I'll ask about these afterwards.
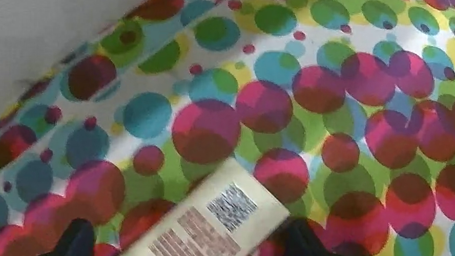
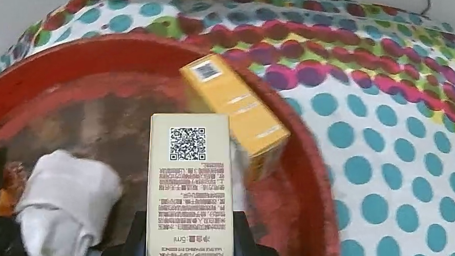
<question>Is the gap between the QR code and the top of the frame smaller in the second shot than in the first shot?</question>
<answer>yes</answer>
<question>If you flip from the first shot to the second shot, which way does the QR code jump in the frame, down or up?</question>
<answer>up</answer>
